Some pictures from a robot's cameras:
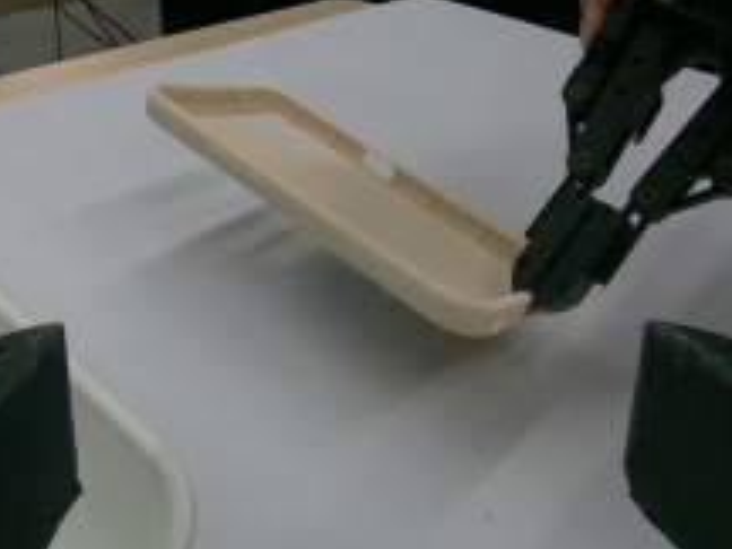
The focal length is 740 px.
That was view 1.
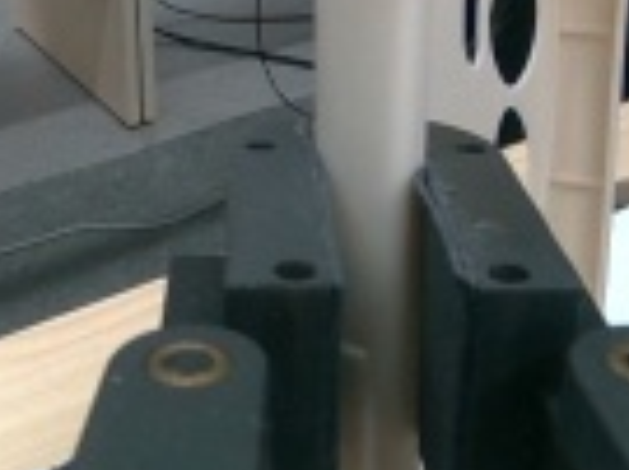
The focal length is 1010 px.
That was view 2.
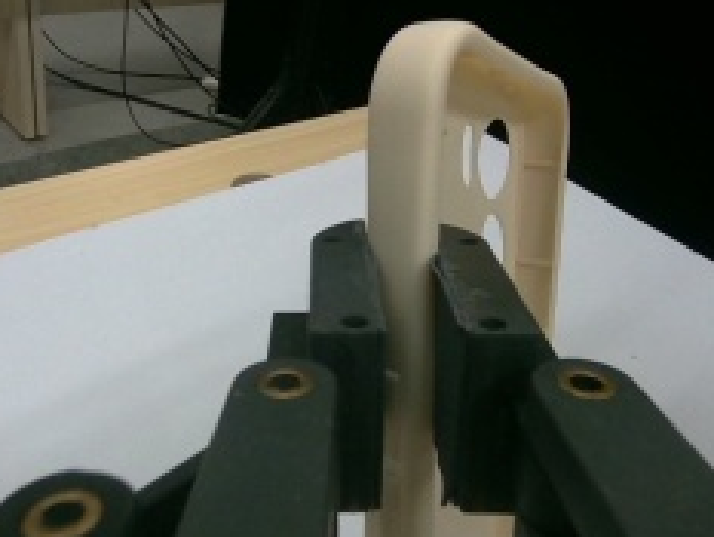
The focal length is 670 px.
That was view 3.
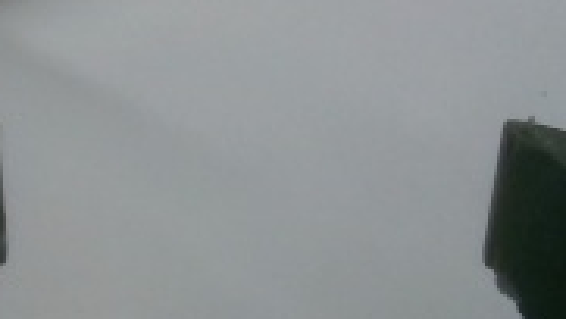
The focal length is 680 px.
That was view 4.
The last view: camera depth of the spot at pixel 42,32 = 345 mm
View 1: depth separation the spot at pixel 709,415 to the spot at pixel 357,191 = 220 mm
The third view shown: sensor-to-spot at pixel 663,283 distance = 514 mm
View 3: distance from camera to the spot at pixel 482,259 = 99 mm
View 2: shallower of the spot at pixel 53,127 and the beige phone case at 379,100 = The beige phone case at 379,100
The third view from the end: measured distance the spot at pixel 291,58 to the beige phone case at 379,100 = 1867 mm
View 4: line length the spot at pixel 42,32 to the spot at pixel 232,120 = 126 mm
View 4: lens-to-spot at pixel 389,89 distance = 317 mm
